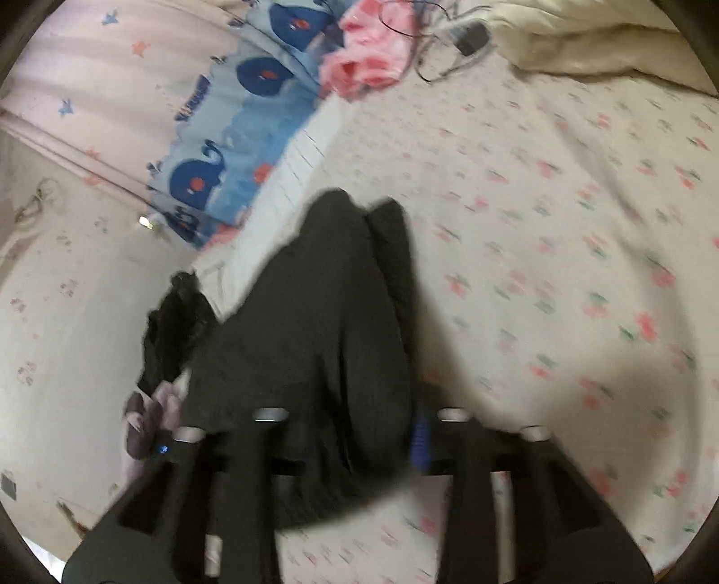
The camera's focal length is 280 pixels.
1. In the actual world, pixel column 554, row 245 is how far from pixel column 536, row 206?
~3.6 cm
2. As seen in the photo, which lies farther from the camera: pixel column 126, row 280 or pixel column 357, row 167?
Pixel column 126, row 280
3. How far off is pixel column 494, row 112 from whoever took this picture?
~21.9 cm
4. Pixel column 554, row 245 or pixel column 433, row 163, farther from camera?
Pixel column 433, row 163
